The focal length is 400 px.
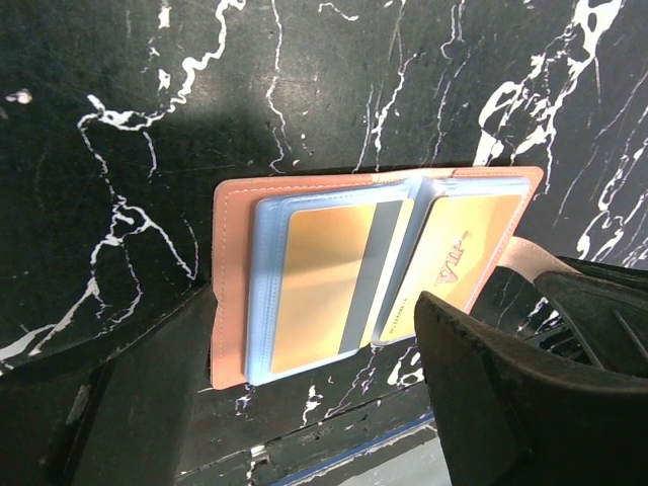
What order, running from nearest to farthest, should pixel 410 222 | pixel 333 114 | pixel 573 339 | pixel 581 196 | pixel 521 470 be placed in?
1. pixel 521 470
2. pixel 333 114
3. pixel 410 222
4. pixel 581 196
5. pixel 573 339

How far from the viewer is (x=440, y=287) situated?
201mm

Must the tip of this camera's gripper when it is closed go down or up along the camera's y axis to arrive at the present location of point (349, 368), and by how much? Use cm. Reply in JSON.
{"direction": "down", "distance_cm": 5.4}

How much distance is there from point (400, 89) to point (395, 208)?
44 millimetres

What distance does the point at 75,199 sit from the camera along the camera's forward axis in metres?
0.11

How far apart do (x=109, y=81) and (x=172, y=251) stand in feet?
0.18

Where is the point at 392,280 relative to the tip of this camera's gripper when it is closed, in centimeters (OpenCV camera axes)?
(3.6, -0.3, 3.2)

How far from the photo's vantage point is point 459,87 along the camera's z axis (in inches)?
5.83

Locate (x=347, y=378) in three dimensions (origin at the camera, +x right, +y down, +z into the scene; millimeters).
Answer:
(19, 81, 242)

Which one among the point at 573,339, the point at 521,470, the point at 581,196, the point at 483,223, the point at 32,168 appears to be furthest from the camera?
the point at 573,339

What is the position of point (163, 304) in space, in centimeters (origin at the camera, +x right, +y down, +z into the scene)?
(-5.6, 2.1, 14.5)

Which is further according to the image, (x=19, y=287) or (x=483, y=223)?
(x=483, y=223)

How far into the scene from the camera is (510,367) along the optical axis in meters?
0.08

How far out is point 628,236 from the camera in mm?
320

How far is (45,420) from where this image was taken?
0.192 feet

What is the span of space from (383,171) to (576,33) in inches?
3.84

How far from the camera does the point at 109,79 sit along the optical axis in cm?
9.7

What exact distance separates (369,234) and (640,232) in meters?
0.30

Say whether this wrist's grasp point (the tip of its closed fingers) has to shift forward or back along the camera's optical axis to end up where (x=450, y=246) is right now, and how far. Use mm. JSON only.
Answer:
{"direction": "forward", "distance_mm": 35}

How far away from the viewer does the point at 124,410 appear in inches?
3.22

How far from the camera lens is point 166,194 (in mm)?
121

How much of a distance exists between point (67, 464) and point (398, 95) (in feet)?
0.44

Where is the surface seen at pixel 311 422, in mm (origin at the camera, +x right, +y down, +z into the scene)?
(-4, 115, 257)

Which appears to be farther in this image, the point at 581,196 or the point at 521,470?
the point at 581,196

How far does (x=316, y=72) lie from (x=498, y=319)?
0.25 m

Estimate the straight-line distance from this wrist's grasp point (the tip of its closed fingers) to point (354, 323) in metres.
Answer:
0.05

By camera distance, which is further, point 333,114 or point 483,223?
point 483,223
